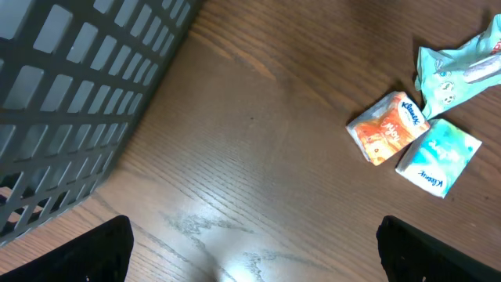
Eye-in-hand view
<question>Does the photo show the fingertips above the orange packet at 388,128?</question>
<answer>no</answer>
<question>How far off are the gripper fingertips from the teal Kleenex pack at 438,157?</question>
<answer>roughly 26.9 cm</answer>
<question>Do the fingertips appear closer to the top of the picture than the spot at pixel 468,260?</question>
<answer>yes</answer>
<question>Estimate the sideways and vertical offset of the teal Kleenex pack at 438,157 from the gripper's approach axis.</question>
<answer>20.2 cm to the right, 6.2 cm down</answer>
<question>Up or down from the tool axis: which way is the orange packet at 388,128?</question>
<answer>down</answer>
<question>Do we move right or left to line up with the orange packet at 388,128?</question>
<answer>right</answer>
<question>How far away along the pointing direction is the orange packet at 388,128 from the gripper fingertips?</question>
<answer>roughly 18.0 cm</answer>
